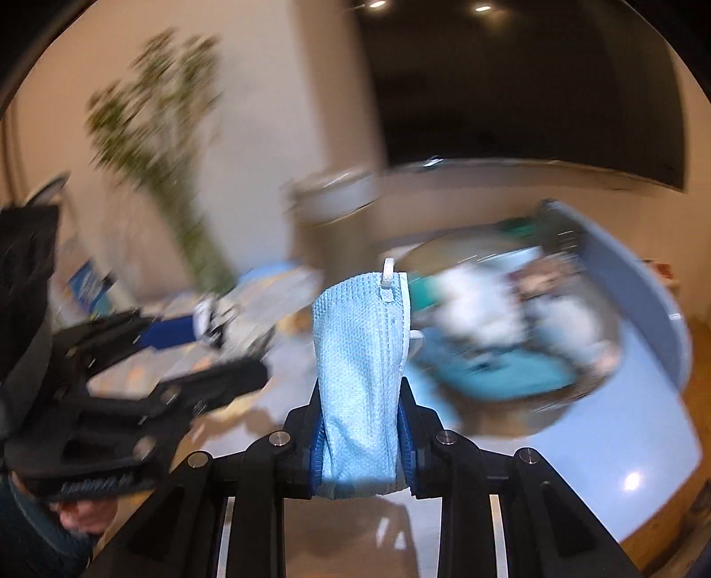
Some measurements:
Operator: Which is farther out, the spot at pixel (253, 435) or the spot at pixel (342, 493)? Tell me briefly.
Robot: That would be the spot at pixel (253, 435).
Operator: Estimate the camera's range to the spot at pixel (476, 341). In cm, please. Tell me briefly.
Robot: It's 19.7 cm away.
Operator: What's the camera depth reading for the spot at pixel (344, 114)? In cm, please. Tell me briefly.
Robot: Roughly 37.4 cm.
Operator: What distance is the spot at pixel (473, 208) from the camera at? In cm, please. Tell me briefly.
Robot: Looks like 49.8 cm.
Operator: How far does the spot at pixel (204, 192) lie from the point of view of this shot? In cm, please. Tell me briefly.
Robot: It's 44.1 cm away.
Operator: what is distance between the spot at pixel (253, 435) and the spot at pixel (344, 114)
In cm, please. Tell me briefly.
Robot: About 49.0 cm, straight-line.
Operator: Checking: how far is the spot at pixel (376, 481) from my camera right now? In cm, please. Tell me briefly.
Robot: 8.6 cm from the camera.
